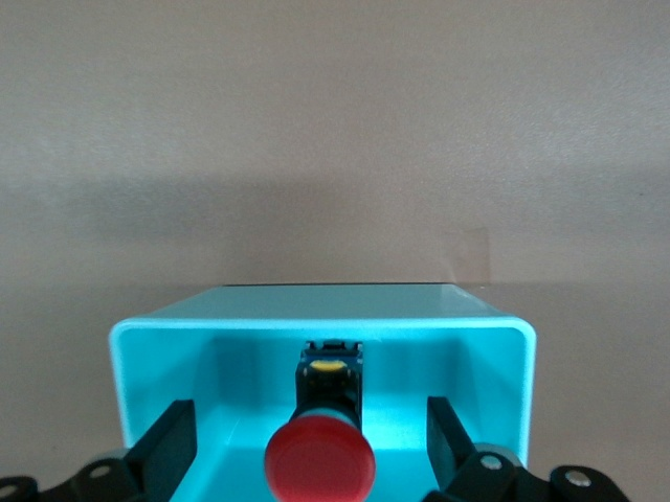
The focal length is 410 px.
[request] How far off is the point at (589, 111) from whoever took this picture? Roughly is fine.
[reply] That's 7 inches.
[request] Depth of the point at (635, 345) from the viewer? Roughly is fine.
[reply] The camera is 8 inches from the point at (635, 345).
[request] What is the distance between the camera and the point at (191, 112)? Roughly is fine.
[reply] The depth is 8 inches.
